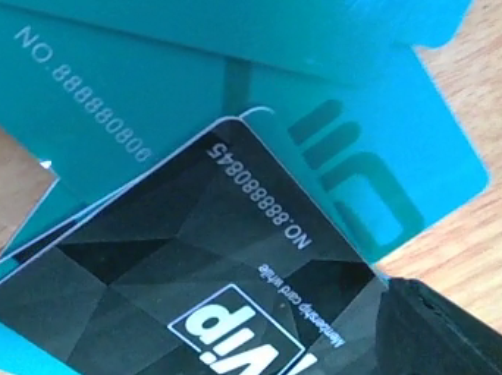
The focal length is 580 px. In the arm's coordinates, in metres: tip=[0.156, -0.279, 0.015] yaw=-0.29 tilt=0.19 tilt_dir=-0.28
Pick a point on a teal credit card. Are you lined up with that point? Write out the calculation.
Teal credit card: at (100, 103)
Where the gripper would land: (175, 292)
Error right in the picture ≈ -0.011 m
Error up in the picture ≈ 0.036 m
Picture right, in the arm's axes = (cos(yaw), sin(yaw)) = (cos(-0.29), sin(-0.29)) = (0.958, -0.286)
Picture up, in the arm's axes = (-sin(yaw), cos(yaw)) = (0.286, 0.958)
Move = error right * picture right + error up * picture up = -0.011 * (0.958, -0.286) + 0.036 * (0.286, 0.958) = (0.000, 0.038) m
New position = tip + move = (0.156, -0.279) + (0.000, 0.038) = (0.156, -0.241) m
Distance to move = sqrt(0.000^2 + 0.038^2) = 0.038 m
Lined up (within 0.02 m)? 0.038 >= 0.02, so no
